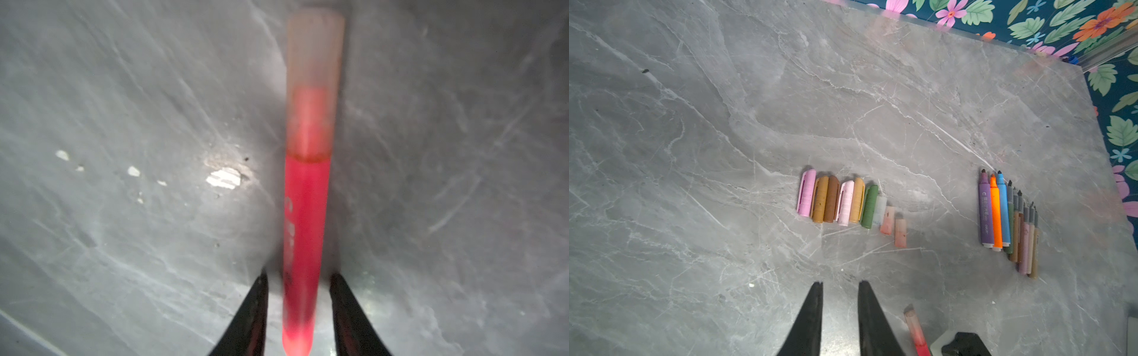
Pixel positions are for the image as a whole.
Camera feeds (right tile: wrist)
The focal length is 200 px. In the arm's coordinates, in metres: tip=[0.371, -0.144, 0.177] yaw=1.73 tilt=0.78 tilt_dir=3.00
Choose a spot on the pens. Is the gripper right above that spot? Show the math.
Pens: at (1007, 221)
Spot straight below the gripper: (803, 260)
Error right in the picture ≈ 0.337 m
Error up in the picture ≈ 0.046 m
Picture right, in the arm's axes = (cos(yaw), sin(yaw)) = (cos(1.73), sin(1.73)) = (-0.159, 0.987)
Picture up, in the arm's axes = (-sin(yaw), cos(yaw)) = (-0.987, -0.159)
Move = error right × picture right + error up × picture up = 0.337 × (-0.159, 0.987) + 0.046 × (-0.987, -0.159) = (-0.099, 0.325) m
New position = tip + move = (0.371, -0.144) + (-0.099, 0.325) = (0.272, 0.181) m
Distance to move = √((-0.099)² + 0.325²) = 0.340 m
Lined up (within 0.02 m)? 0.340 ≥ 0.02, so no
